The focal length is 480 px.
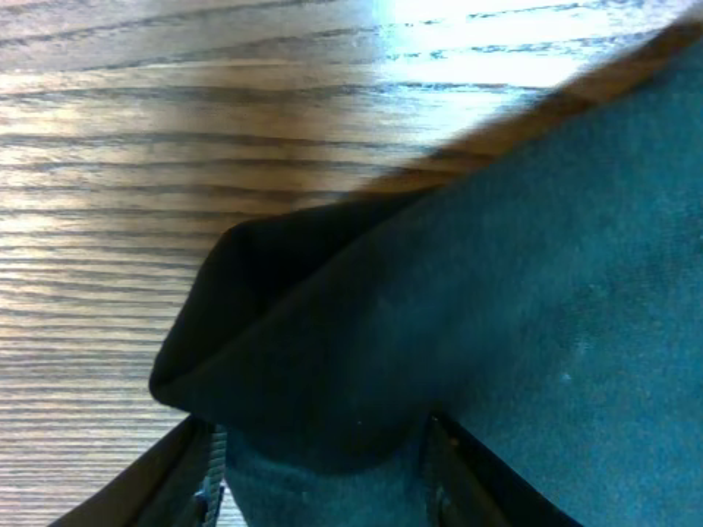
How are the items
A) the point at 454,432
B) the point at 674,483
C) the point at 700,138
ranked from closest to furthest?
the point at 454,432 < the point at 700,138 < the point at 674,483

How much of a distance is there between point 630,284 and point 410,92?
6.9cm

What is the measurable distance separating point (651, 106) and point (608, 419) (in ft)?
0.26

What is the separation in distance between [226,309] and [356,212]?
3.8 centimetres

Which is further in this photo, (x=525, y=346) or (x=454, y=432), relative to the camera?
(x=525, y=346)

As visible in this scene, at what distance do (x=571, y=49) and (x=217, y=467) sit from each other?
0.11 meters

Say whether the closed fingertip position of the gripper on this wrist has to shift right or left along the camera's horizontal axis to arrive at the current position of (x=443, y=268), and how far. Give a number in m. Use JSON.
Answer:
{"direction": "right", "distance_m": 0.026}

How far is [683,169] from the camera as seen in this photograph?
0.11m

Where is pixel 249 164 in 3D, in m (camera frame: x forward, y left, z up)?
(0.110, 0.024, 0.023)

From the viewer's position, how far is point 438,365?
0.12 m

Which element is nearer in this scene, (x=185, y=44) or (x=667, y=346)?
(x=185, y=44)

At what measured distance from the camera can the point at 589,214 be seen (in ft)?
0.36

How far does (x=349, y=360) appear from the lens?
110 millimetres

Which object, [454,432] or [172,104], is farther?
[172,104]

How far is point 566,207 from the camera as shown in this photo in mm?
108

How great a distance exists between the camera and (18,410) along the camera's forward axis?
0.13 metres

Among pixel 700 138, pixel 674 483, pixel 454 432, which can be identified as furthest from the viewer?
pixel 674 483

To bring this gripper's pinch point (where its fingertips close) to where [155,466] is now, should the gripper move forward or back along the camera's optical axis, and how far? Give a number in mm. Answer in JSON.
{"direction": "back", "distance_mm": 29}

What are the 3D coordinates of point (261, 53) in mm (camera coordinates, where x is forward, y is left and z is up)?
(101, 19, 45)

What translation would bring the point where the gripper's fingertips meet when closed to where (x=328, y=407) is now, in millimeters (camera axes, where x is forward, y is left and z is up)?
(15, 0, 1)

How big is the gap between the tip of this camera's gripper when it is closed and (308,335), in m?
0.02

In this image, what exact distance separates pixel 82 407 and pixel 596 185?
14.7 cm

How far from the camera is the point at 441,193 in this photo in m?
0.11

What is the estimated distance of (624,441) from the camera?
0.429 ft

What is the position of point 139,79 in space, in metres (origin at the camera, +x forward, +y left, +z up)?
(0.102, 0.046, 0.040)

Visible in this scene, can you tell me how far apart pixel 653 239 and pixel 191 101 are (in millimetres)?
110

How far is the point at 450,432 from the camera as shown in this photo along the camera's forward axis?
0.271 ft
